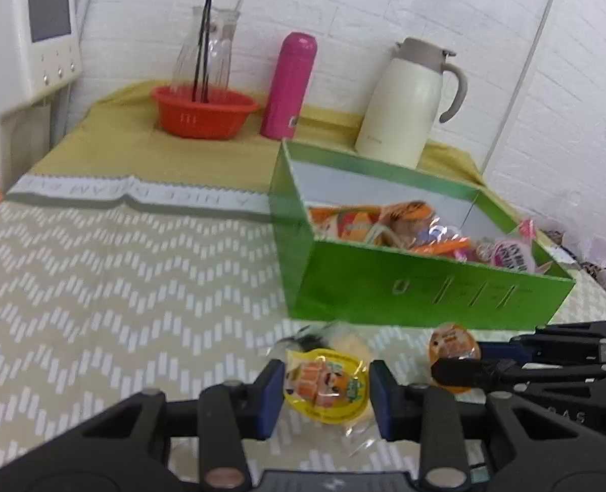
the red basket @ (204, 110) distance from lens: 52 centimeters
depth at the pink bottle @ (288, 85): 62 centimeters
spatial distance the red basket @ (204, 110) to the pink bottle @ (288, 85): 17 centimeters
